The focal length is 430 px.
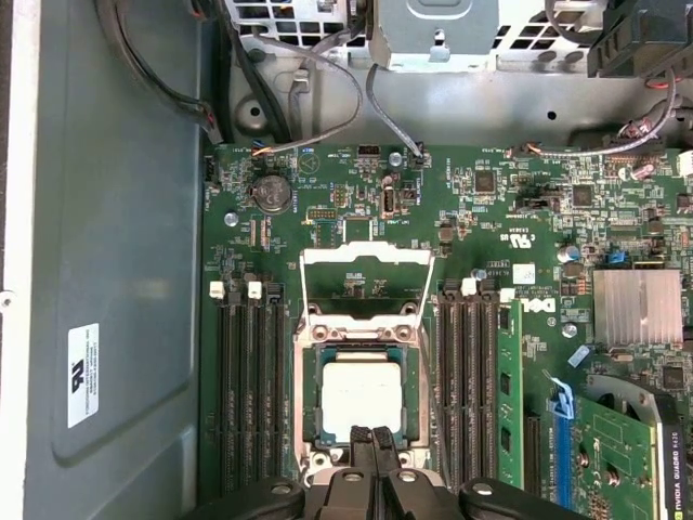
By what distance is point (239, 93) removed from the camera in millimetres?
266

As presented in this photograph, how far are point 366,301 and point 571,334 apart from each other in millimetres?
118

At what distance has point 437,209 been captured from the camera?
0.813 ft

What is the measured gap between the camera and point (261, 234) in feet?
0.81

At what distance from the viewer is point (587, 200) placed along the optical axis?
0.814 ft

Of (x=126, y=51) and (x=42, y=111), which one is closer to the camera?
(x=42, y=111)

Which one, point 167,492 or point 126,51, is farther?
point 167,492

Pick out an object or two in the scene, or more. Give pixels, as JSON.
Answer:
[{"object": "cpu cover", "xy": [368, 252]}]

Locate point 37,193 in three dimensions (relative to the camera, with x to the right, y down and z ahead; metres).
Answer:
(-0.083, -0.019, 0.113)

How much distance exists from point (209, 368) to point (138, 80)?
0.15m

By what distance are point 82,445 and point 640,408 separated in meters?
0.22

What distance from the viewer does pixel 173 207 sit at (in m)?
0.21

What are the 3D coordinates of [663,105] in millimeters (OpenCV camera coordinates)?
(182, -92, 244)

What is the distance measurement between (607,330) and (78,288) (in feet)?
0.82

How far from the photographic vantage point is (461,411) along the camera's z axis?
0.24 metres

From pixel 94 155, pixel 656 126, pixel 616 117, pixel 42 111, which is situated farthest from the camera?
pixel 616 117

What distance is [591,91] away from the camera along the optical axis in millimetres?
267

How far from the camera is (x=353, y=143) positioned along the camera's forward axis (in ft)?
0.86
